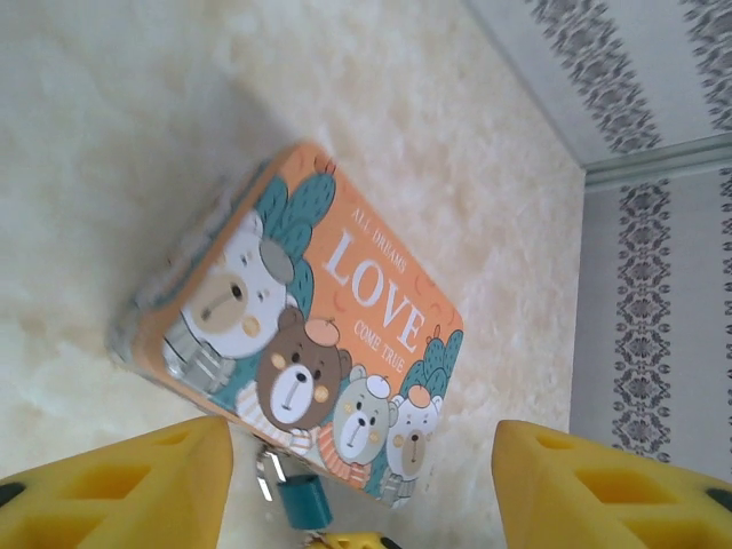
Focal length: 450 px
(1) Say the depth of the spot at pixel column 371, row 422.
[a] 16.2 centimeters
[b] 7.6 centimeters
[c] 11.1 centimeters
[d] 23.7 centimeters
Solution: d
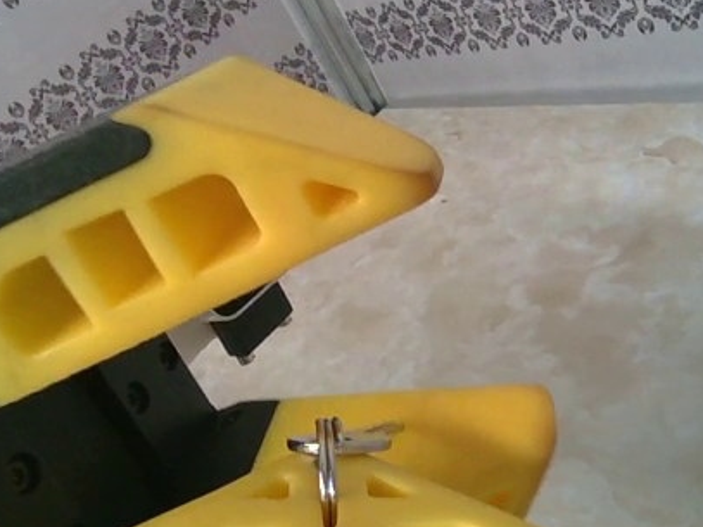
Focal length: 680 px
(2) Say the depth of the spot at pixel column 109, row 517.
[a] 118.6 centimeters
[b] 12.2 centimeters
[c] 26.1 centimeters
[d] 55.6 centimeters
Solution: b
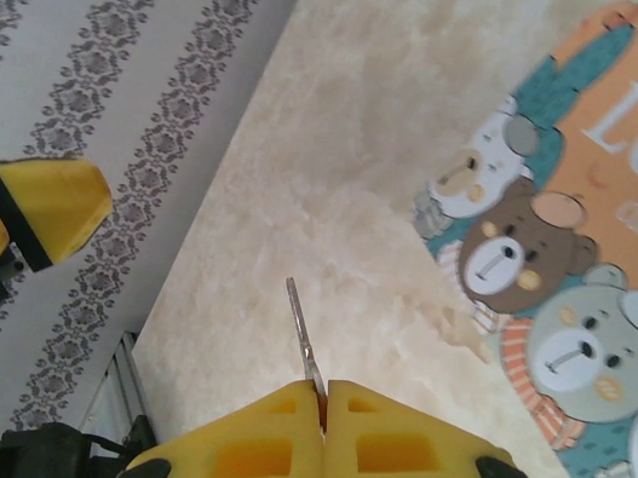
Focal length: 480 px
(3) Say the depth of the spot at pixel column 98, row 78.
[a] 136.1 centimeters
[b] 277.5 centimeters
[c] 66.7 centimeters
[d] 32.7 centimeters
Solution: c
